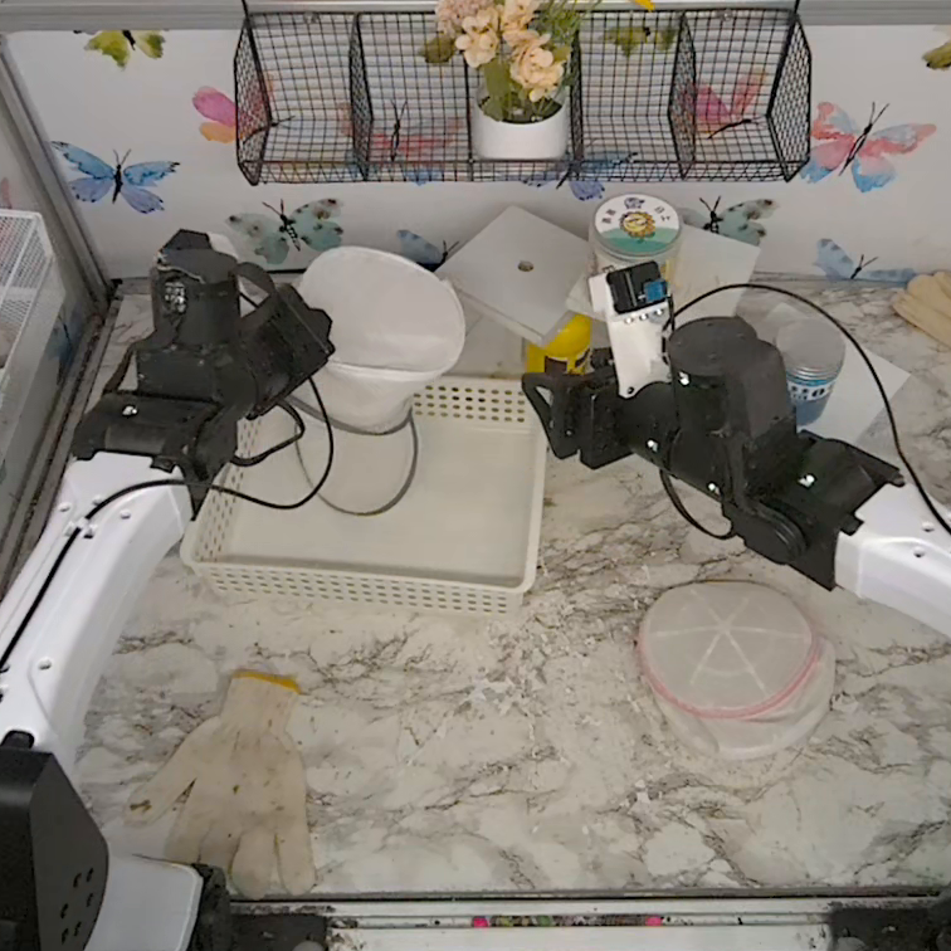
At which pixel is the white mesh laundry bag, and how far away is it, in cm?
(745, 671), 84.7 cm
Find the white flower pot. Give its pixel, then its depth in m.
(544, 137), 0.929 m
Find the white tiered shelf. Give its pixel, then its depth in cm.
(473, 273), 105.5 cm
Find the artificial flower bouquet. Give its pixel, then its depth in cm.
(516, 44), 82.5 cm
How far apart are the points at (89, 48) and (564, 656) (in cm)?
80.4
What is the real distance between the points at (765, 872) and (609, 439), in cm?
41.4
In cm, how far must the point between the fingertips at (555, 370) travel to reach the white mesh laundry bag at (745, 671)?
32.6
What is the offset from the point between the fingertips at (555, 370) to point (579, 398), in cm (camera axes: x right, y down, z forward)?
1.3, 2.1, -8.9
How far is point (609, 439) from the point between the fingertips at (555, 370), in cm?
10.3
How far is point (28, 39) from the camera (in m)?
1.00
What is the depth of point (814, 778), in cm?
85.0
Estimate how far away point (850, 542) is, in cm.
54.5
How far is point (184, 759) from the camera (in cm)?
85.7
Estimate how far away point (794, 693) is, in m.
0.83
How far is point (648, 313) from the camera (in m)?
0.67
